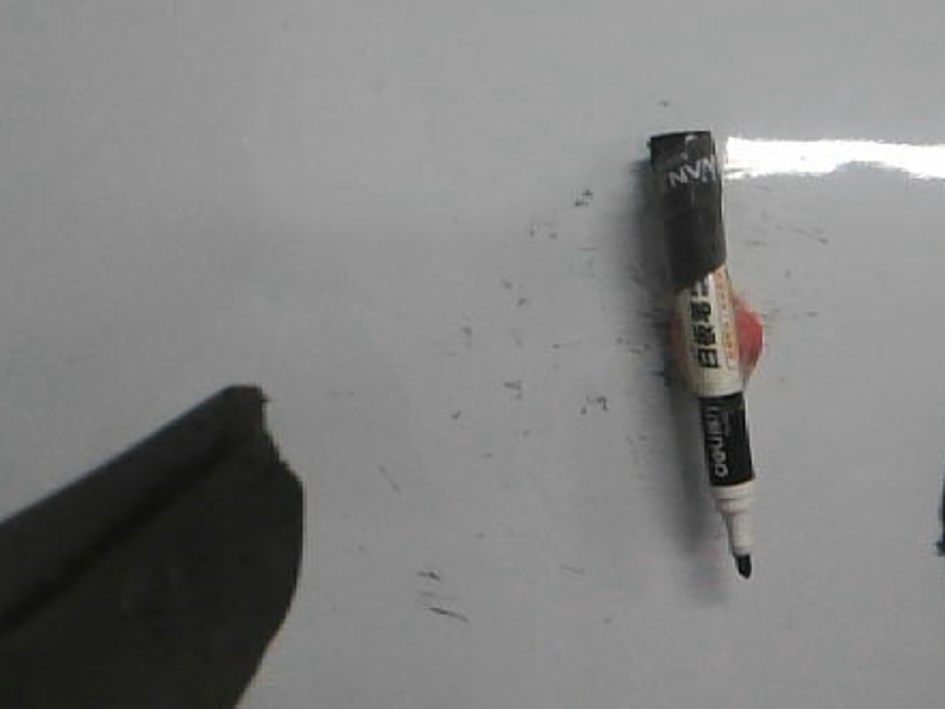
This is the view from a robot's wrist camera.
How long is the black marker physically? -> Approximately 14 centimeters.
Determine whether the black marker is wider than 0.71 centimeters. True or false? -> True.
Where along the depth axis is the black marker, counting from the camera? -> Approximately 32 centimeters.
